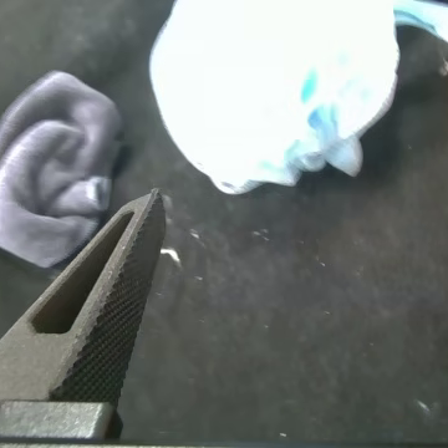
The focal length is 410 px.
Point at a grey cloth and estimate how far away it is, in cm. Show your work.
Pixel: (39, 182)
Opposite edges: (7, 251), (93, 89)
Span in the image = sqrt((93 - 7)**2 + (251 - 89)**2) = 183 px
Real span ~ 12.7 cm
Distance = focal length * real span / span in the image = 410 * 12.7 / 183 = 28.5 cm
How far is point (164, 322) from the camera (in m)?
0.241
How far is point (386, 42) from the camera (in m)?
0.207
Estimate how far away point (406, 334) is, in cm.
19.9
